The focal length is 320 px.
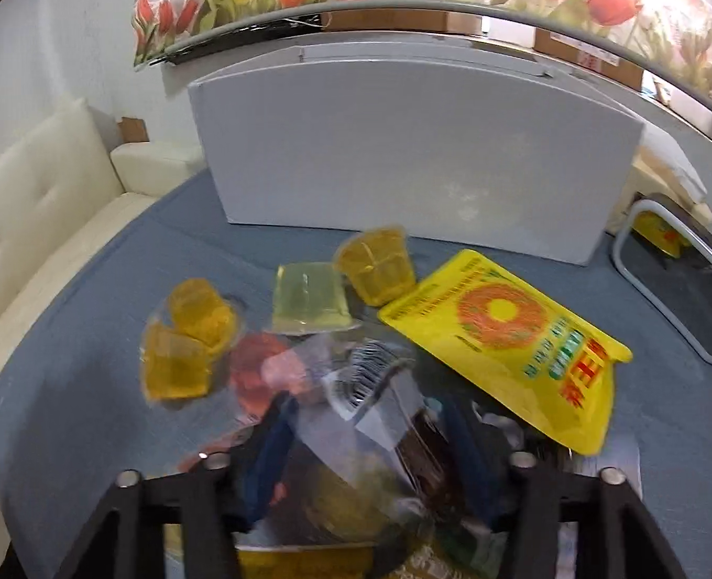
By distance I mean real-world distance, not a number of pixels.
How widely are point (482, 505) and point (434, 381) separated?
3.25 inches

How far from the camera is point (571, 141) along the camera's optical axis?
0.452ft

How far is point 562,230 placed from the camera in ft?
0.597

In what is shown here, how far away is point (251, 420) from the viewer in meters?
0.138

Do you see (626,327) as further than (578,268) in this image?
No

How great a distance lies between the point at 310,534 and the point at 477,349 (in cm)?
11.3

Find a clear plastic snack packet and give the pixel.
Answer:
[373,398]

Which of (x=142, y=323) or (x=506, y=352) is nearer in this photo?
(x=506, y=352)

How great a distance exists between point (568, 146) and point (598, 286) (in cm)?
10.4

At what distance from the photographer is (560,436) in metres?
0.109

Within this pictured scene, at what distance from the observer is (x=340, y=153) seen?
0.184 m

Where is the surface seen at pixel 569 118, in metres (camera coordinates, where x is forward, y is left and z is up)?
(0.129, -0.114, 0.096)

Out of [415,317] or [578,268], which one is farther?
[578,268]

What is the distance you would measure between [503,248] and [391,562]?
19.9cm

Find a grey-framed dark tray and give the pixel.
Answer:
(687,299)

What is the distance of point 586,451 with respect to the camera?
100mm

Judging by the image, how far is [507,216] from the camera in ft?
0.617

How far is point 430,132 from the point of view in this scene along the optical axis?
161mm

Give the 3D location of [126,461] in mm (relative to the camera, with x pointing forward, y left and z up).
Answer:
(120, 123, -87)
